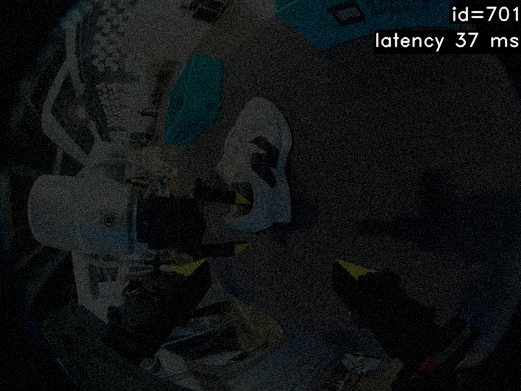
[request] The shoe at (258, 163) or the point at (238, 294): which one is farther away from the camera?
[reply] the point at (238, 294)
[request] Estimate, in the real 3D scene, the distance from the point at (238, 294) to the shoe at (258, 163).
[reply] 0.45 m
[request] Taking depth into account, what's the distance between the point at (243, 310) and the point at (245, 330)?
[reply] 0.44 m
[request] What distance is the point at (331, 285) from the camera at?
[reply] 0.28 m
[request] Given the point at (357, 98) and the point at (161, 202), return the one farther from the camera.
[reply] the point at (357, 98)
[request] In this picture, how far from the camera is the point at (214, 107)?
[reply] 0.52 m
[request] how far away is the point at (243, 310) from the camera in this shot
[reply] 1.94 m
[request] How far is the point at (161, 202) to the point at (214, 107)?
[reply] 0.47 m
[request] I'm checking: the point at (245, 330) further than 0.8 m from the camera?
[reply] yes
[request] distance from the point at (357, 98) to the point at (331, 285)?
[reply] 0.34 m
